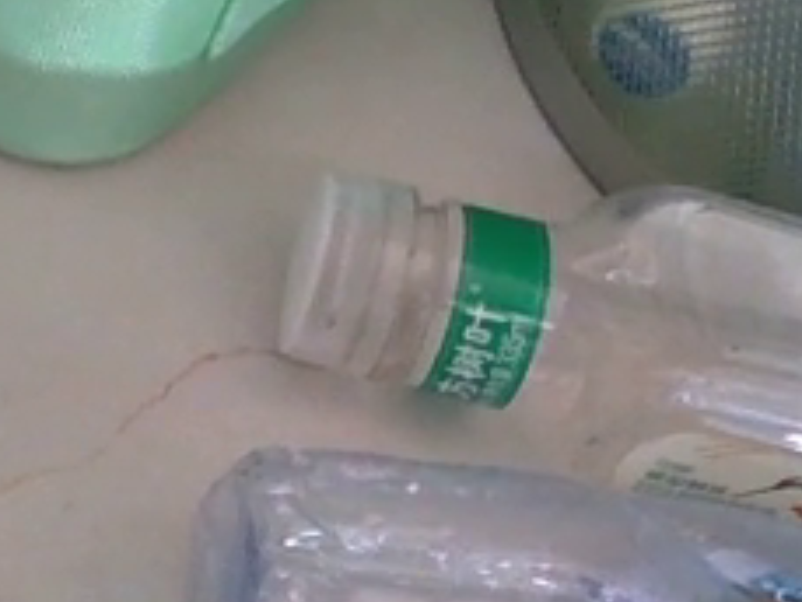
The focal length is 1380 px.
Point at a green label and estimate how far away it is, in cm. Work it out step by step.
Location: (492, 306)
Edges: (474, 404), (516, 216)
Span in pixels = √((516 - 474)² + (404 - 216)²) = 193 px
Actual span ≈ 3.9 cm
Distance from the camera = focal length · actual span / span in pixels = 1380 · 3.9 / 193 = 27.9 cm
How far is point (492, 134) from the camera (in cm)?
35.0
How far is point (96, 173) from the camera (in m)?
0.294
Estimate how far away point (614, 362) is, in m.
0.269
